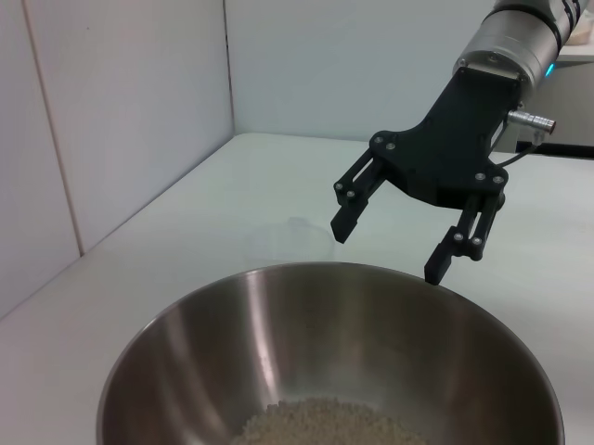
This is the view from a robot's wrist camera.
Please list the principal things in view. Metal bowl, small pale grains, robotic gripper, white surface, pale wall panels, faint translucent object
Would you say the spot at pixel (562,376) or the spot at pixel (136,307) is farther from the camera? The spot at pixel (136,307).
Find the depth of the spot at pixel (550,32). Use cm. About 38.1 cm.
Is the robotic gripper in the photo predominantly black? Yes, the gripper is predominantly black.
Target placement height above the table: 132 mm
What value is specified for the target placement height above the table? 132 mm
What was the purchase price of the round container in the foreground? The price of the container cannot be determined from the photo.
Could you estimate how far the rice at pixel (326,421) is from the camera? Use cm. About 37.7 cm.
